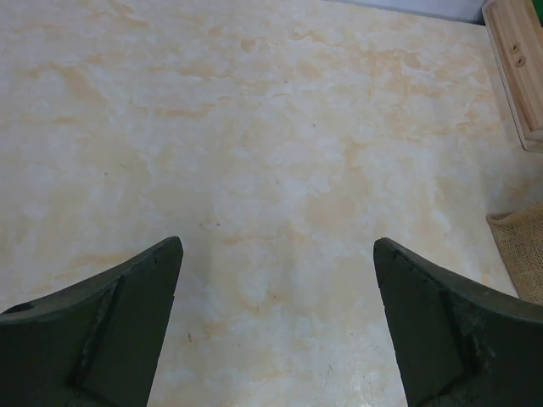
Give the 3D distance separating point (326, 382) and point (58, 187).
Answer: 266 mm
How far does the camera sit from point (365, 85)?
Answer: 374 mm
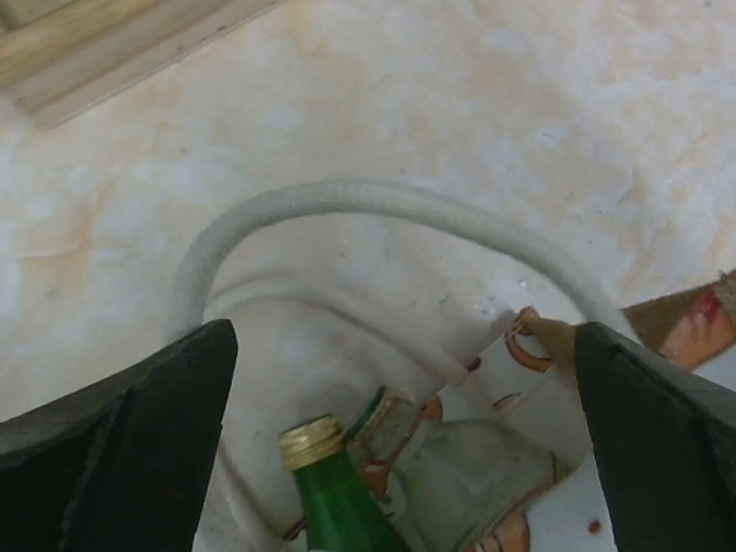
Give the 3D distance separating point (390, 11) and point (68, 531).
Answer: 290 mm
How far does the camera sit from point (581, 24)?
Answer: 320 mm
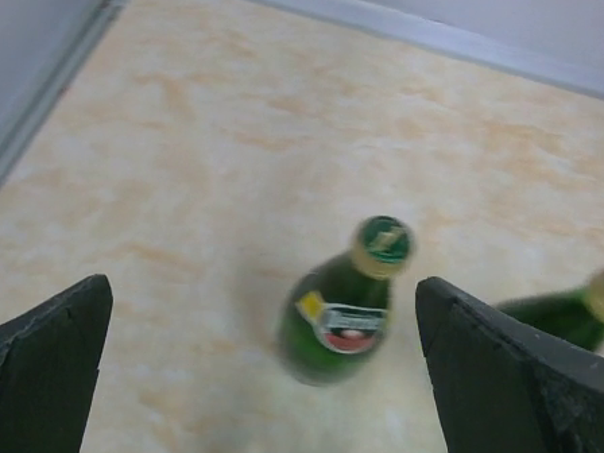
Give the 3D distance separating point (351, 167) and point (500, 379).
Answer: 402 mm
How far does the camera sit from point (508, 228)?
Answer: 483 mm
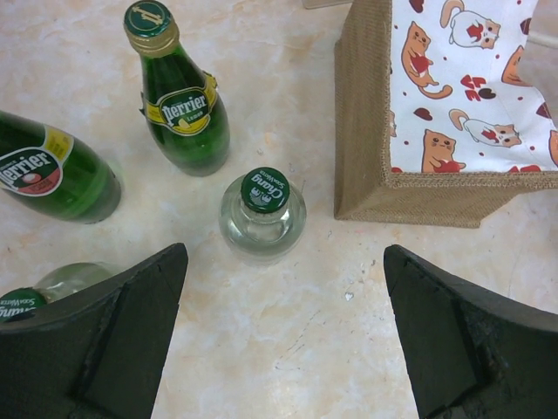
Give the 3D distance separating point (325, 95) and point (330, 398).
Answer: 317 mm
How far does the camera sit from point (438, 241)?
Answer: 361 mm
